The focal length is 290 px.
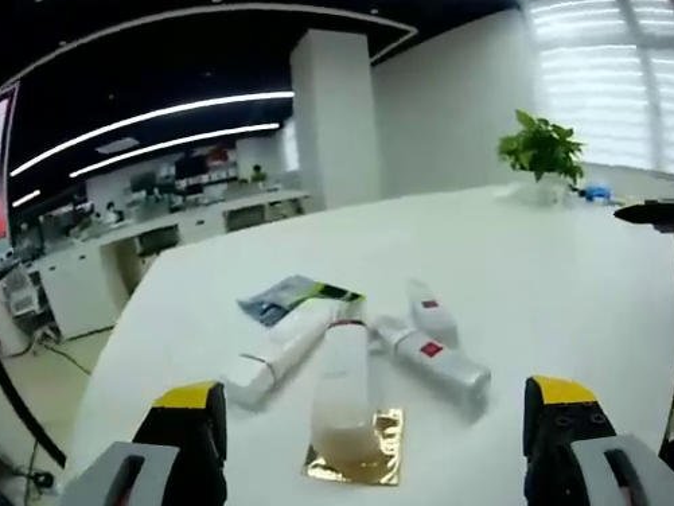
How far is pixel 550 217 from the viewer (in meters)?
0.66

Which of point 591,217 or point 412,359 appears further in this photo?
point 591,217

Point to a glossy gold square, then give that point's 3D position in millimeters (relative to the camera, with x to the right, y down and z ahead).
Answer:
(358, 463), at (10, 136, 148)

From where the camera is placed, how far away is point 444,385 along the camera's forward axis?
0.612 ft

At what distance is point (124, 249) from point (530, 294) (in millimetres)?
3233

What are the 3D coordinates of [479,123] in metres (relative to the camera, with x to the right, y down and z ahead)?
(1.413, -1.335, 2.419)

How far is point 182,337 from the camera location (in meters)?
0.33

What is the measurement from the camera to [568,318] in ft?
0.78

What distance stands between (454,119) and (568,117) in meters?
1.32

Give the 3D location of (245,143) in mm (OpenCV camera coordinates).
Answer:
(-1854, -2147, 5168)

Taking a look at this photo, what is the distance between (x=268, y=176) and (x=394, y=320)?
18.060 ft

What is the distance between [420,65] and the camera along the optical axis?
9.407 ft

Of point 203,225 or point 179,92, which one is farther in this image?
point 179,92

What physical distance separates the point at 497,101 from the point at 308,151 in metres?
2.04

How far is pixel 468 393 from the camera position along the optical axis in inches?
6.83

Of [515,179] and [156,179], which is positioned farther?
[156,179]

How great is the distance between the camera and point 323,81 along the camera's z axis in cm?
258.1

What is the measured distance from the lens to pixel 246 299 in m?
0.43
